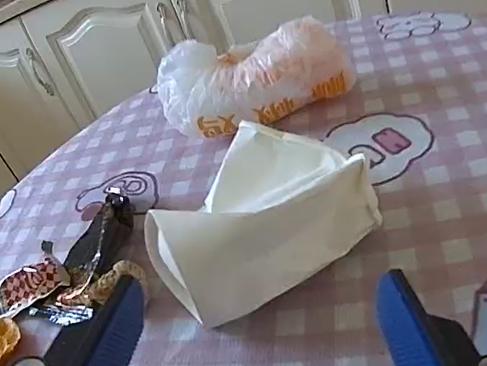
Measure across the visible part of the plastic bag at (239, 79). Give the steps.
Real size: about 12.5 cm
Edge pixels: (157, 98), (347, 56)
Size in pixels = sqrt((347 - 157)^2 + (98 - 56)^2) = 195 px
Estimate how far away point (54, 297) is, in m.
0.215
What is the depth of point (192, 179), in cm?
27.0
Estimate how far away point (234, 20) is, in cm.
83.0
